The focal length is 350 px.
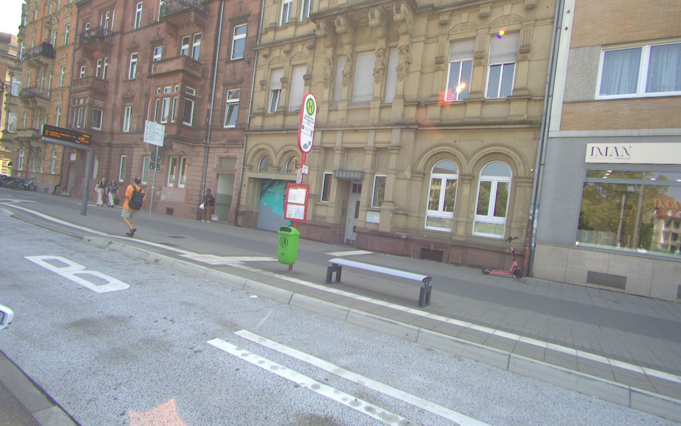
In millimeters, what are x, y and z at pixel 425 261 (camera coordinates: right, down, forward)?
(3035, 1350, 12703)

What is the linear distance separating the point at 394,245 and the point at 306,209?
22.4 feet

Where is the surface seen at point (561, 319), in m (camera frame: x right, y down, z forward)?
(3.85, 1.64, 6.14)

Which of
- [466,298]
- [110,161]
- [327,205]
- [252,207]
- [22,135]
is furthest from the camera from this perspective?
[22,135]

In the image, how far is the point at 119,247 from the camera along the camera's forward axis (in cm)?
795

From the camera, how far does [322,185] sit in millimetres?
15587

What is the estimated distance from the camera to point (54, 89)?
101 ft

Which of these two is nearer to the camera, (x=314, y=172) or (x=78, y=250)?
(x=78, y=250)

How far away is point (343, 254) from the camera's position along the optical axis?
474 inches

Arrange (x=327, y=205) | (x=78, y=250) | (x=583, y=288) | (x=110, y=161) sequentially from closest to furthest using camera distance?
(x=78, y=250) → (x=583, y=288) → (x=327, y=205) → (x=110, y=161)

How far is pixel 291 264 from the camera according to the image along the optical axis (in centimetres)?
699

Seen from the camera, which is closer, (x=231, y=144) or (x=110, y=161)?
(x=231, y=144)

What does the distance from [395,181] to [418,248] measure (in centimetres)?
258

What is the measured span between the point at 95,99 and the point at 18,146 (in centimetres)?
1479

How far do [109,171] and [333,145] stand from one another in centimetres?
1980

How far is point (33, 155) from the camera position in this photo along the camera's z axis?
32.7 meters

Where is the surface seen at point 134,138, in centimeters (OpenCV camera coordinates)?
(-1436, -560, 2418)

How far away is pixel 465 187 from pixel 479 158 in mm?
1046

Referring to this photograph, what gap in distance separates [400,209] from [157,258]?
8.69 meters

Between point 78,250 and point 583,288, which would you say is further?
point 583,288

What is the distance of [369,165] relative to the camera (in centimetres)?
1403

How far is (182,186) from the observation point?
21020 millimetres

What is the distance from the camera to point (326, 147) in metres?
15.2
